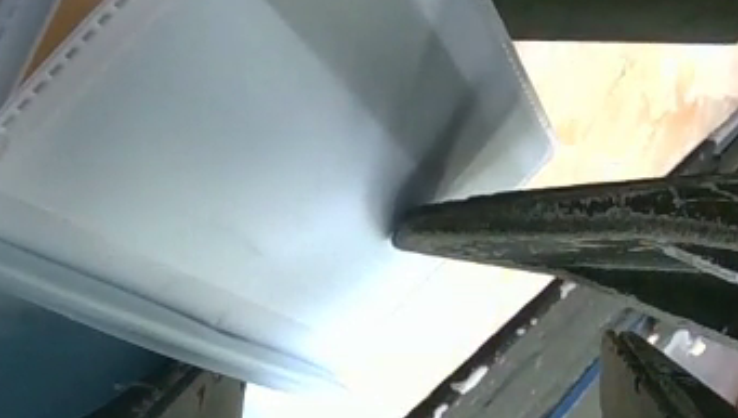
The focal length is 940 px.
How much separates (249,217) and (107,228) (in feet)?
0.063

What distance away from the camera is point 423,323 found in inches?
8.84

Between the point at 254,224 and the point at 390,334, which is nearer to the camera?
the point at 254,224

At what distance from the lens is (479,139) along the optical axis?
0.470 ft

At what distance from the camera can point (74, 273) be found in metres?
0.105

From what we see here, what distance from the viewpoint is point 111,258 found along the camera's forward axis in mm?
107

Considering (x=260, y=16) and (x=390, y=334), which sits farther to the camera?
(x=390, y=334)

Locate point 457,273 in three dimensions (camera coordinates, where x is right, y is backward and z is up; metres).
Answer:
(0.022, -0.230, -0.016)

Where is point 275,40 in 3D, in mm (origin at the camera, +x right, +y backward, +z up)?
(-10, -102, 18)

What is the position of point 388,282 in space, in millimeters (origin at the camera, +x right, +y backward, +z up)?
(3, -154, -12)

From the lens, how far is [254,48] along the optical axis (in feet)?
0.331

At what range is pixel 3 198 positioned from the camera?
0.305 feet

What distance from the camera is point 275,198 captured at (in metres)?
0.119

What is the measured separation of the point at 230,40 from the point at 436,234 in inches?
1.93

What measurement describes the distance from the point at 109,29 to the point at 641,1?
0.091 m

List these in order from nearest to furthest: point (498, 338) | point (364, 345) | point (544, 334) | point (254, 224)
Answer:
point (254, 224), point (364, 345), point (498, 338), point (544, 334)

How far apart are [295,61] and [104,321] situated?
39 mm

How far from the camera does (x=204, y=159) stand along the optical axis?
0.350 feet

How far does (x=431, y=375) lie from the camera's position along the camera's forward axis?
0.240 m

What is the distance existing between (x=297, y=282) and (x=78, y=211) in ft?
0.134

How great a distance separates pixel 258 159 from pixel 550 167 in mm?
159

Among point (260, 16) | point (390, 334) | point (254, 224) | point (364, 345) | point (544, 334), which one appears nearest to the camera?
point (260, 16)

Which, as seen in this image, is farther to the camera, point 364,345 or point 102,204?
point 364,345
